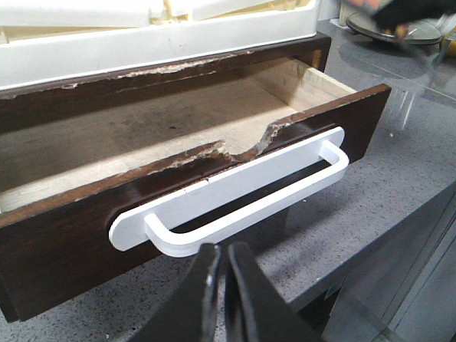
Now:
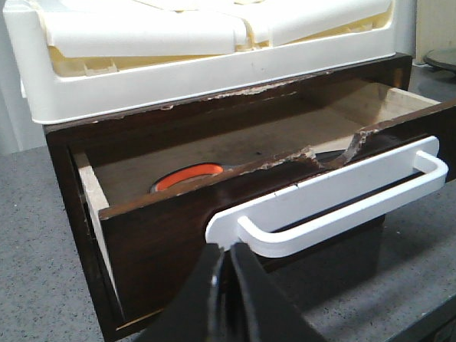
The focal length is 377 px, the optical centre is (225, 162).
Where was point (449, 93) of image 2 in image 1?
[364, 59]
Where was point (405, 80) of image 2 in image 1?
[322, 60]
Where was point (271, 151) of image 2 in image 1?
[189, 126]
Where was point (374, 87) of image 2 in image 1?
[293, 64]
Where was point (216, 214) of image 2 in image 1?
[121, 214]
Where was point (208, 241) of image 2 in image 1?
[112, 241]
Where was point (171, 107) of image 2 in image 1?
[74, 86]
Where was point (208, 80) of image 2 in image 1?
[119, 56]
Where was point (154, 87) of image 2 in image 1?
[54, 62]
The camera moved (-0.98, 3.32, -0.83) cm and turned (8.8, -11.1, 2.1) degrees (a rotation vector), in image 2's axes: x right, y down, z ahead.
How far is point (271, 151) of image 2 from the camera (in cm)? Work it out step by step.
In image 1: (189, 126)
Lens distortion: small
Corrected for the turn = (189, 126) rotated by (-8.8, 11.1, -2.1) degrees = (262, 184)
Shift in y = 184 - 151 = 33 px
Pixels from centre = 184 - 162 = 22 px
Depth = (focal length * move down - pixels from centre * move ahead) / shift = (377 * 3.32 - 22 * (-0.83)) / 33 = (1251.64 - (-18.26)) / 33 = 1269.9 / 33 = 38.5 cm
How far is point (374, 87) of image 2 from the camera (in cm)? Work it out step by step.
In image 1: (293, 64)
Lens distortion: small
Corrected for the turn = (293, 64) rotated by (-8.8, 11.1, -2.1) degrees = (366, 117)
Shift in y = 117 - 87 = 30 px
Pixels from centre = 117 - 162 = -45 px
Depth = (focal length * move down - pixels from centre * move ahead) / shift = (377 * 3.32 - (-45) * (-0.83)) / 30 = (1251.64 - 37.35) / 30 = 1214.29 / 30 = 40.5 cm
